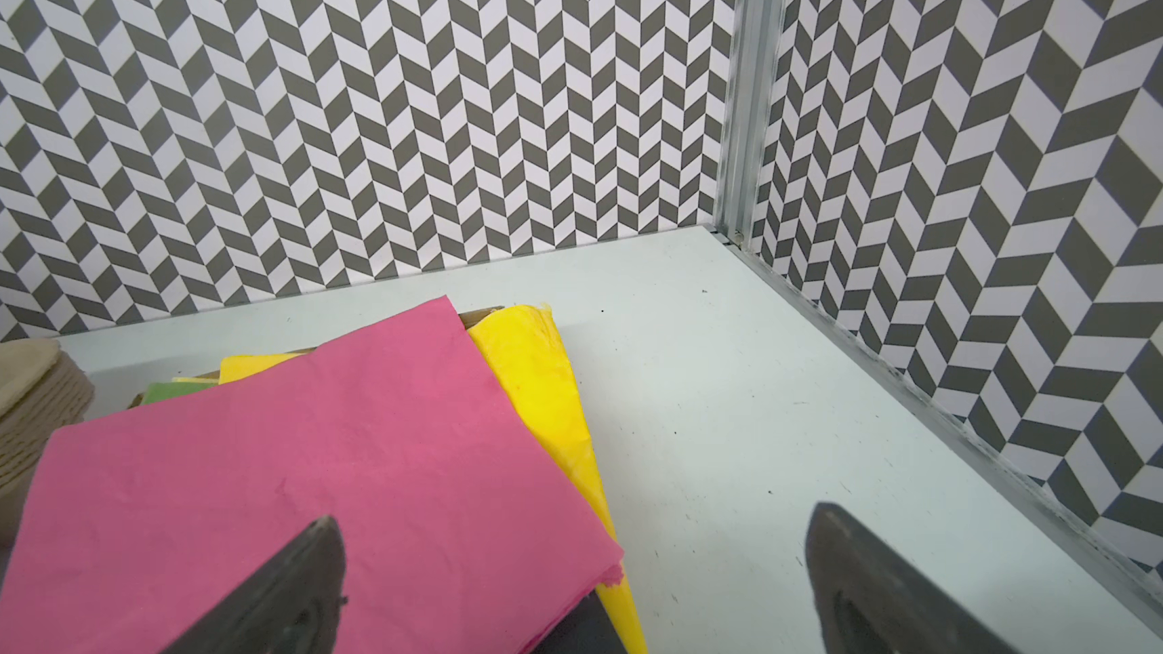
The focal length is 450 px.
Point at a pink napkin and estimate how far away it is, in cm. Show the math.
Position in the image: (320, 476)
Opposite edges: (32, 484), (575, 484)
Size in pixels = 575 - 32 = 543 px
True size ~ 23.7 cm
Depth = focal length * true size / size in pixels = 450 * 23.7 / 543 = 19.6 cm
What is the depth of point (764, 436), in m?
0.27
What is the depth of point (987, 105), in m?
0.29
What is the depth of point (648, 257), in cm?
45.4
